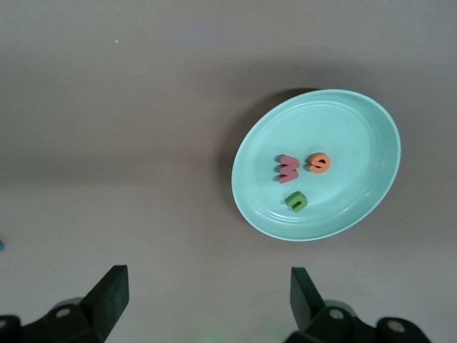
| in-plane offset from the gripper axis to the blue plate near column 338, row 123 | 5.3 inches right / 3.8 inches up |
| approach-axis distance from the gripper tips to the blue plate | 6.3 inches |
